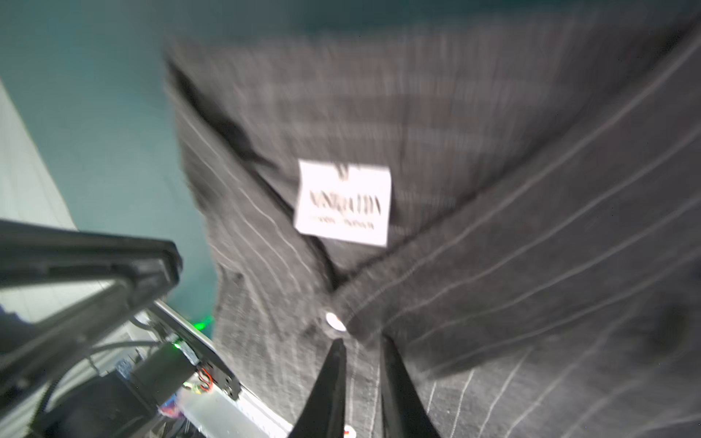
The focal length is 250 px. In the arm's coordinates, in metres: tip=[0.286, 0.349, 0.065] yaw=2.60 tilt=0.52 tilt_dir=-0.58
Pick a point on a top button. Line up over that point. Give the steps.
Top button: pixel (335, 322)
Spot straight below the gripper: (357, 345)
Offset right in the picture ≈ -0.011 m
Offset up in the picture ≈ 0.006 m
Picture right, in the arm's axes = (cos(yaw), sin(yaw)) = (cos(2.60), sin(2.60)) = (-0.857, 0.516)
Picture up, in the arm's axes = (-sin(yaw), cos(yaw)) = (-0.516, -0.857)
Move = offset right * picture right + offset up * picture up = -0.011 * (-0.857, 0.516) + 0.006 * (-0.516, -0.857) = (0.006, -0.011) m
New position = tip + move = (0.286, 0.349) + (0.006, -0.011) = (0.292, 0.338) m
Distance to move = sqrt(0.006^2 + (-0.011)^2) = 0.013 m
Lined up before moving (within 0.02 m)? 0.013 < 0.02, so yes
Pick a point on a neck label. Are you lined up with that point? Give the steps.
Neck label: pixel (343, 203)
Spot straight below the gripper: (357, 345)
Offset right in the picture ≈ -0.006 m
Offset up in the picture ≈ 0.056 m
Picture right, in the arm's axes = (cos(yaw), sin(yaw)) = (cos(2.60), sin(2.60)) = (-0.857, 0.516)
Picture up, in the arm's axes = (-sin(yaw), cos(yaw)) = (-0.516, -0.857)
Move = offset right * picture right + offset up * picture up = -0.006 * (-0.857, 0.516) + 0.056 * (-0.516, -0.857) = (-0.024, -0.051) m
New position = tip + move = (0.286, 0.349) + (-0.024, -0.051) = (0.262, 0.298) m
Distance to move = sqrt((-0.024)^2 + (-0.051)^2) = 0.056 m
Lined up (within 0.02 m)? 0.056 >= 0.02, so no
